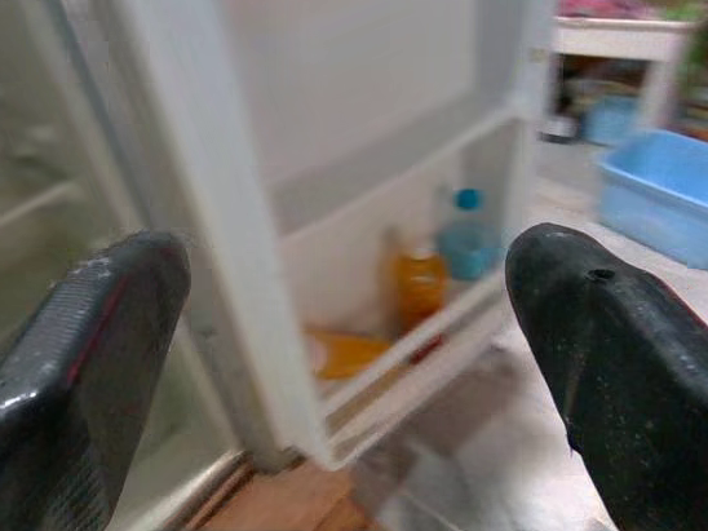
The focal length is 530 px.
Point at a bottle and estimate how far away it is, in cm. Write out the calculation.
Pixel: (465, 239)
Endpoints: (451, 200), (480, 275)
Span in pixels = √((480 - 451)² + (275 - 200)²) = 80 px
Physical span ≈ 10.1 cm
Depth = focal length · physical span / span in pixels = 530 · 10.1 / 80 = 66.9 cm
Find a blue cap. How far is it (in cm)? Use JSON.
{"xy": [468, 198], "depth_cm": 59.8}
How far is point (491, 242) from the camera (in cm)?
64.1
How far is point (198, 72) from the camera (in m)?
0.31
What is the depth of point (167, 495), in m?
0.61
